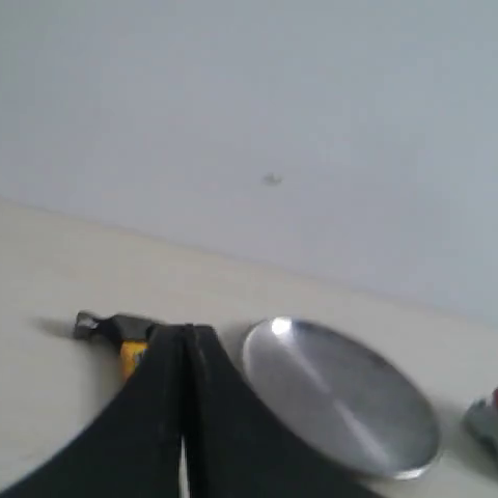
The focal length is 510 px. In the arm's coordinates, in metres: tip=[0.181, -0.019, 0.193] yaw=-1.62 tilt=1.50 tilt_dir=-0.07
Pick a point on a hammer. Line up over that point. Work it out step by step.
Hammer: at (128, 332)
Where the gripper would land: below the picture
Gap right in the picture: about 0.005 m
Gap up in the picture: about 0.296 m
Picture right, in the arm's axes = (cos(yaw), sin(yaw)) = (cos(-1.62), sin(-1.62)) = (-0.049, -0.999)
Picture up, in the arm's axes = (-sin(yaw), cos(yaw)) = (0.999, -0.049)
Move = gap right * picture right + gap up * picture up = 0.005 * (-0.049, -0.999) + 0.296 * (0.999, -0.049) = (0.295, -0.019) m
New position = tip + move = (0.181, -0.019) + (0.295, -0.019) = (0.476, -0.038) m
Length of the move = sqrt(0.295^2 + (-0.019)^2) = 0.296 m
Already lined up (within 0.02 m)? 0.296 >= 0.02, so no
